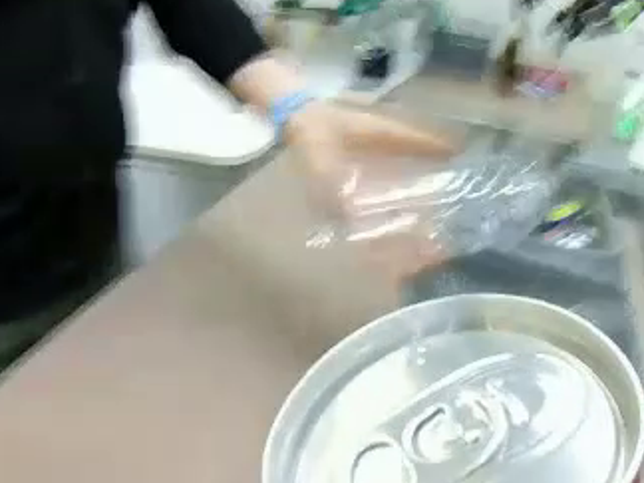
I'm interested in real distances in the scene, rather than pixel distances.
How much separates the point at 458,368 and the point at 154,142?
3.855 ft

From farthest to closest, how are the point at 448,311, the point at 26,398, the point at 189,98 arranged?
the point at 189,98, the point at 26,398, the point at 448,311

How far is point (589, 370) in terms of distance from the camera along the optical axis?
0.295ft

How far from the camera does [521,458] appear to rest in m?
0.081

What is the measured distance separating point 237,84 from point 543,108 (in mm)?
1586

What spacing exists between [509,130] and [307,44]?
698 millimetres

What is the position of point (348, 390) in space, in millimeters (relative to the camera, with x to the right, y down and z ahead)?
(4, 21, 100)

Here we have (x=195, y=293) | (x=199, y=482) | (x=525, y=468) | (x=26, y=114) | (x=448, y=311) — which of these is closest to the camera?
(x=525, y=468)

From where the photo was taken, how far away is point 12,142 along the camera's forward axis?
64.1cm

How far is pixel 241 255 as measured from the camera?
2.746ft

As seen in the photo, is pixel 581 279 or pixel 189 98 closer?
pixel 581 279

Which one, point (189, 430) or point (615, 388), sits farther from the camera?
point (189, 430)

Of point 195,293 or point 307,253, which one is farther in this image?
point 307,253

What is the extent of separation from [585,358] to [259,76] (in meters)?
0.687

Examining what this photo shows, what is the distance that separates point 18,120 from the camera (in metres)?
0.638

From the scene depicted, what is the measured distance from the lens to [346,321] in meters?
0.726

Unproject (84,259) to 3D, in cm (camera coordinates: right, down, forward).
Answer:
(-26.8, 1.5, 78.7)

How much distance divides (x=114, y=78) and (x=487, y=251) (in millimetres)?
432

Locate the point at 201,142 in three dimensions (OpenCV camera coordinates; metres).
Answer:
(-0.207, -0.174, 1.228)

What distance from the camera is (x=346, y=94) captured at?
1.986 metres

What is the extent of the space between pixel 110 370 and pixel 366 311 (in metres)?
0.272

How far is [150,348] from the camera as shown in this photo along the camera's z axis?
2.143ft

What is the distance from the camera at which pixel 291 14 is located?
2085mm
